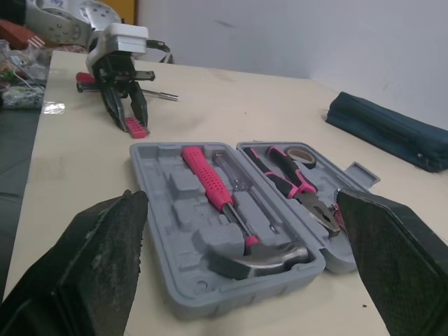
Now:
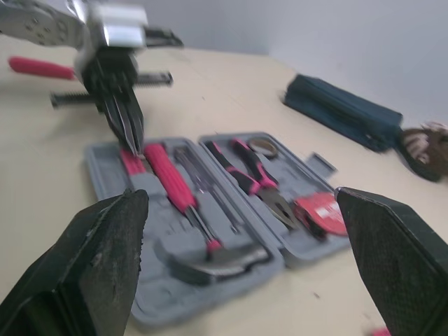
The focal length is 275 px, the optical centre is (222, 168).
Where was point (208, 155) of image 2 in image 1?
[248, 160]
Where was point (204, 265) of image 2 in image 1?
[241, 258]
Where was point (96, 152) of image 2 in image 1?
[140, 151]
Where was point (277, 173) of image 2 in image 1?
[316, 180]
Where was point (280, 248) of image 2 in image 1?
[321, 249]
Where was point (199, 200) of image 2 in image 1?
[237, 199]
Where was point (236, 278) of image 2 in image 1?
[275, 275]
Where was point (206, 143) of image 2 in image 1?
[244, 148]
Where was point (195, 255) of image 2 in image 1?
[233, 248]
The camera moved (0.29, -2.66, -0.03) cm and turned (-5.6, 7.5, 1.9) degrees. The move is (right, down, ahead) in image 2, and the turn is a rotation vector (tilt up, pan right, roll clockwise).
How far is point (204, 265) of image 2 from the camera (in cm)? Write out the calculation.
In image 1: (241, 258)
Lens distortion: small
Corrected for the turn = (241, 258) rotated by (5.6, -7.5, -1.9) degrees = (207, 229)
Disparity in y = 229 - 265 = -36 px
Pixels from centre = 229 - 168 = 61 px
Depth = (focal length * move down - pixels from centre * move ahead) / disparity = (275 * (-2.66) - 61 * (-0.03)) / (-36) = (-731.5 - (-1.83)) / (-36) = -729.67 / (-36) = 20.3 cm
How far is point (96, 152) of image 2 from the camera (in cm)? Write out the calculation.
In image 1: (140, 151)
Lens distortion: small
Corrected for the turn = (140, 151) rotated by (5.6, -7.5, -1.9) degrees = (97, 126)
Disparity in y = 126 - 152 = -26 px
Pixels from centre = 126 - 168 = -42 px
Depth = (focal length * move down - pixels from centre * move ahead) / disparity = (275 * (-2.66) - (-42) * (-0.03)) / (-26) = (-731.5 - 1.26) / (-26) = -732.76 / (-26) = 28.2 cm
